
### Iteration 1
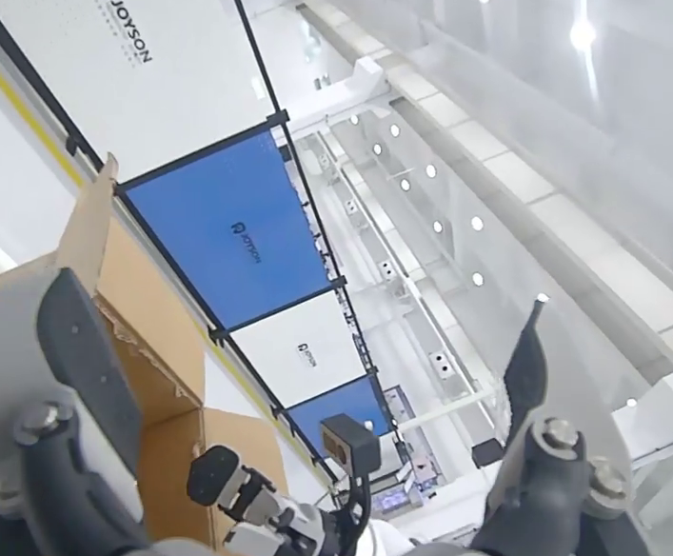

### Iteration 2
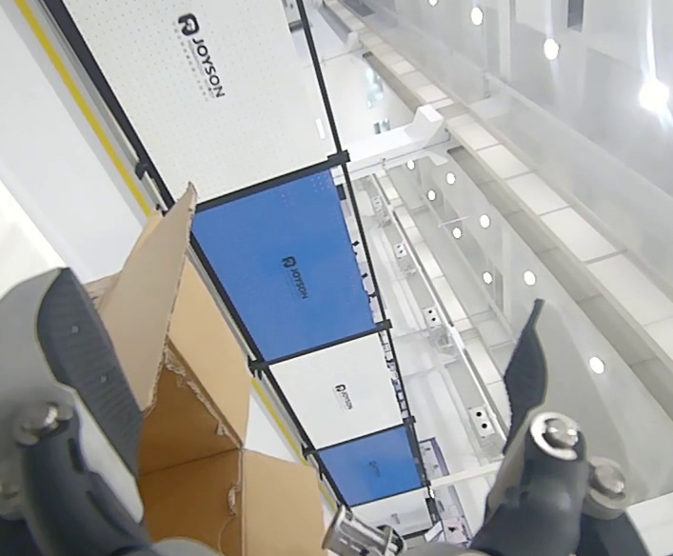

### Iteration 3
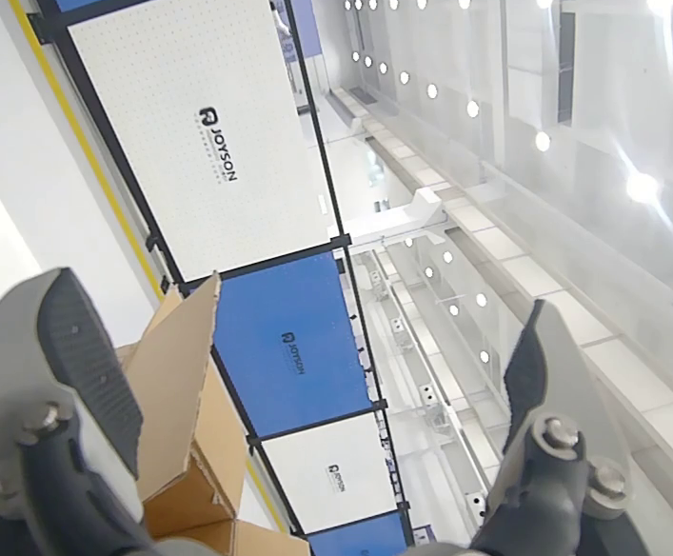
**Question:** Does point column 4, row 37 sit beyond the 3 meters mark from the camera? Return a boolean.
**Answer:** false

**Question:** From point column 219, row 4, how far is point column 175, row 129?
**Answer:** 0.62 meters

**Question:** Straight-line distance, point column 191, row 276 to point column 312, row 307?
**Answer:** 0.80 meters

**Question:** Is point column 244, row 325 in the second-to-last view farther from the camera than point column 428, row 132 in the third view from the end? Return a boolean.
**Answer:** false

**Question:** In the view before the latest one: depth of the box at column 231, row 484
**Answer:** 0.54 meters

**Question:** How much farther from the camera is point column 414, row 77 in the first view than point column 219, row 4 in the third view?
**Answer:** 8.97 meters

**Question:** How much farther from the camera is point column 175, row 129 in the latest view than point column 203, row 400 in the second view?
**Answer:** 1.76 meters

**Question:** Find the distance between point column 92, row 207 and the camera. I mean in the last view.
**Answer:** 2.11 meters

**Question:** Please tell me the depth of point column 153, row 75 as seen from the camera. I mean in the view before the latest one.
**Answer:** 2.17 meters

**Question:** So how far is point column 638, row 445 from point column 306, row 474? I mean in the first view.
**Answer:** 5.98 meters

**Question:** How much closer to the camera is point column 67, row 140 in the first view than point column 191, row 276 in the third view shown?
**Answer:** 0.45 meters

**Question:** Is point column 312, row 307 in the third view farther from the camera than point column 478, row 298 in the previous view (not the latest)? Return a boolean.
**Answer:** false

